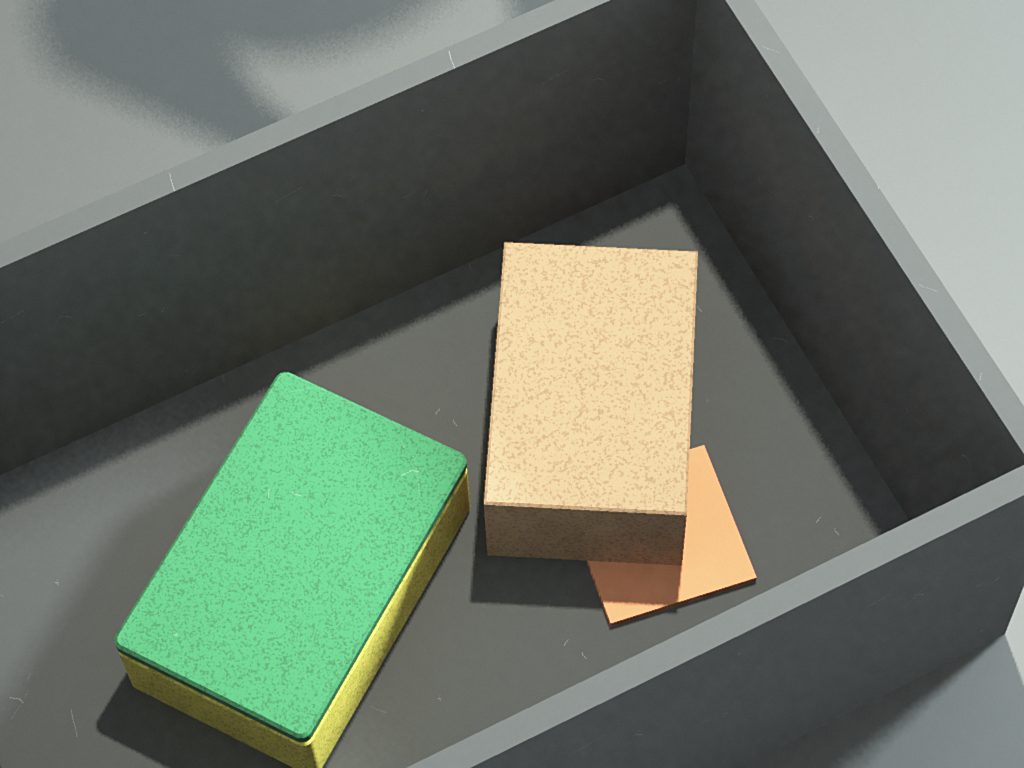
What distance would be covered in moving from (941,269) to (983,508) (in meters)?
0.18

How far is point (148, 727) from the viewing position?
0.83m

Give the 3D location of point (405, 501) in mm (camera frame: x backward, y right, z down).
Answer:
(-817, -32, 35)

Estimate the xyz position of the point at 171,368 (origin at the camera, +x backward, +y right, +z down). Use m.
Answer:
(-0.860, -0.108, -0.005)

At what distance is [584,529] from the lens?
82.1cm

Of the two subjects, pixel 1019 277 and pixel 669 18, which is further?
pixel 1019 277

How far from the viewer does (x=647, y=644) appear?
2.738 feet

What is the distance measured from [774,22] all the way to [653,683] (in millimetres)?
311

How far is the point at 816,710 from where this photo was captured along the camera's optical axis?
2.648 feet

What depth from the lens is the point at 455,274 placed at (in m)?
0.89

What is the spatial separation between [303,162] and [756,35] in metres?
0.14

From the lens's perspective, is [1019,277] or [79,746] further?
[1019,277]

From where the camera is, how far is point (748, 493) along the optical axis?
2.810 ft

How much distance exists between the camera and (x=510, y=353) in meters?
0.83

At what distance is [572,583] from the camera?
2.770 ft

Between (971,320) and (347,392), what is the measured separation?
0.672 ft
